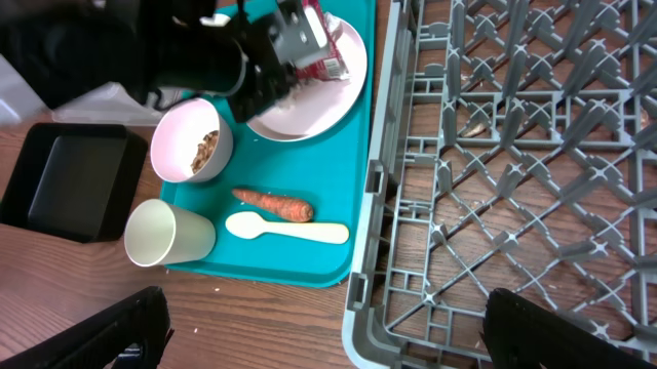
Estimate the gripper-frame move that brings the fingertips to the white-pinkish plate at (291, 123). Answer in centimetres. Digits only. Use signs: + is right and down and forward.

(-4.8, 4.0, 36.1)

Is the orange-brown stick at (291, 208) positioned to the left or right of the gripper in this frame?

left

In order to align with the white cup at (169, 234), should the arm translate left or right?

left

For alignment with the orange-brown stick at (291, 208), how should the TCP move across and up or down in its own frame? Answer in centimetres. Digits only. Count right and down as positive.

(-4.1, 11.6)

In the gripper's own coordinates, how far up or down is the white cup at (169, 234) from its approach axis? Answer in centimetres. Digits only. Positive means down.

15.0

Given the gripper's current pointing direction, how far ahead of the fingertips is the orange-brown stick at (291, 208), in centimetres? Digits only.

26.6

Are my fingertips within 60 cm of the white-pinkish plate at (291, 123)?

Yes

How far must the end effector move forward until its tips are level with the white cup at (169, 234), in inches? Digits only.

10.4

